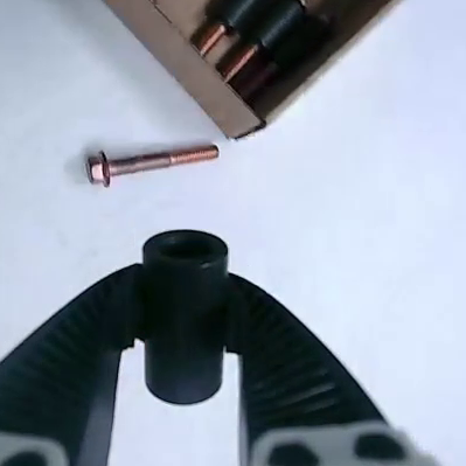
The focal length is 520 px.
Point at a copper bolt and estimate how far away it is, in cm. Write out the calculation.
Location: (151, 161)
Opposite edges: (87, 169), (194, 162)
Size in pixels = √((194 - 87)² + (169 - 162)²) = 107 px
Real size ≈ 6.0 cm
Distance = focal length · real size / size in pixels = 520 · 6.0 / 107 = 29.2 cm
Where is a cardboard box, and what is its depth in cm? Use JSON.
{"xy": [169, 53], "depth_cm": 27.9}
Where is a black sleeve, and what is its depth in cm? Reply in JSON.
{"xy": [186, 328], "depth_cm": 12.5}
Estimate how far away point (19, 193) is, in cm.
27.4
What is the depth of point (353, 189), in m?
0.325
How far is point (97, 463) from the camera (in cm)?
9.0
